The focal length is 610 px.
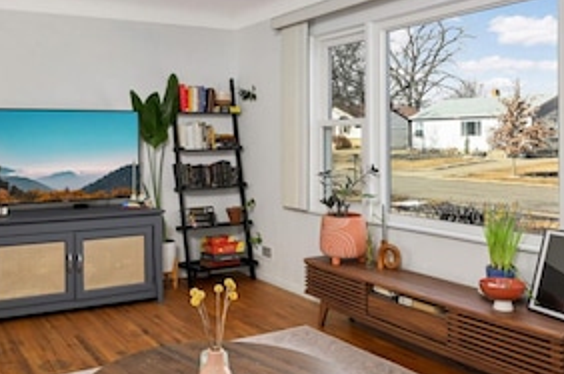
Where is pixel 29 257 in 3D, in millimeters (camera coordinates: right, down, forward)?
(-1807, 496, 4236)

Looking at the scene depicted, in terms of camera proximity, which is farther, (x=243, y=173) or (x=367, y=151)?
(x=243, y=173)

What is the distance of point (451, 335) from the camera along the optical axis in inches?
131

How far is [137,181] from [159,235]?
563 mm

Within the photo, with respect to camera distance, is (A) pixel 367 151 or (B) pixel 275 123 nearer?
(A) pixel 367 151

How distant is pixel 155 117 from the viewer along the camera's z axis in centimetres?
510

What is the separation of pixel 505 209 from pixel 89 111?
3.08 m

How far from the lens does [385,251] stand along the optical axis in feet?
13.4

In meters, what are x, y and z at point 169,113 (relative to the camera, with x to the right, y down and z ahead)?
(-0.99, -0.65, 5.20)

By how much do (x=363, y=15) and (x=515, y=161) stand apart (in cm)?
147

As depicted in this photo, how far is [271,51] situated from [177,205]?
1600mm

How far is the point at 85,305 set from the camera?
4485 millimetres

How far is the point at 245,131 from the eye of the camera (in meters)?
5.68

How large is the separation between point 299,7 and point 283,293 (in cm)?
231

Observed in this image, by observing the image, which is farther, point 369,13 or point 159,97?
point 159,97

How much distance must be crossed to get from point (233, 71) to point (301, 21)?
1.27m

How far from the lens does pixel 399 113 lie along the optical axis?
4333mm

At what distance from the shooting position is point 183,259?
18.2ft

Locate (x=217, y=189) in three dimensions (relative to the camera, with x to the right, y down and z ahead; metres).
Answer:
(-0.61, 0.01, 5.60)

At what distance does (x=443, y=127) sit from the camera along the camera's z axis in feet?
13.3

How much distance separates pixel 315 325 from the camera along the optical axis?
4.29m
